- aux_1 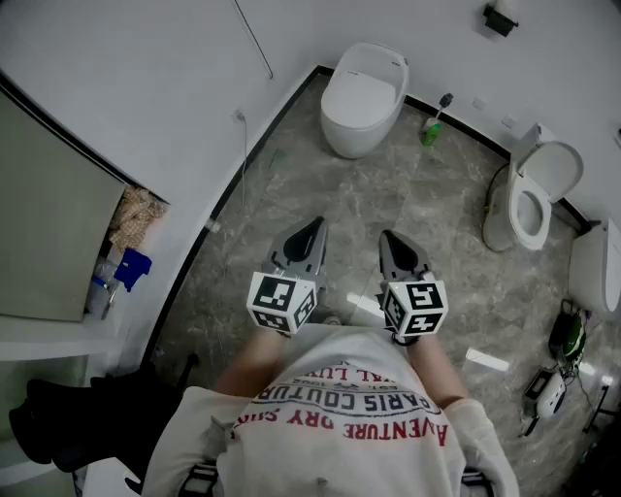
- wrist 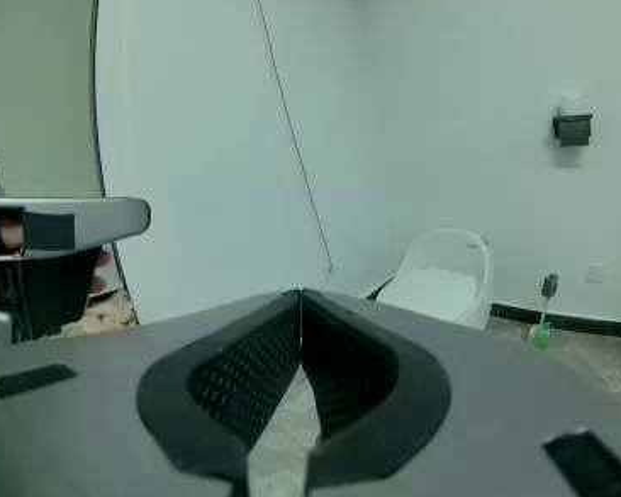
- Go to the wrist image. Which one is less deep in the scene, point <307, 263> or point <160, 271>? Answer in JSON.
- {"value": "point <160, 271>"}
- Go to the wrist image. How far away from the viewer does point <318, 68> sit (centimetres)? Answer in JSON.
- {"value_cm": 114.4}
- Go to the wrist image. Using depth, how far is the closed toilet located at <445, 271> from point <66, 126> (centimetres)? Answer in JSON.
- {"value_cm": 163.6}
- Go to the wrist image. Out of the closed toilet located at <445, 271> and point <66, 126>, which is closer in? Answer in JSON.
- {"value": "point <66, 126>"}
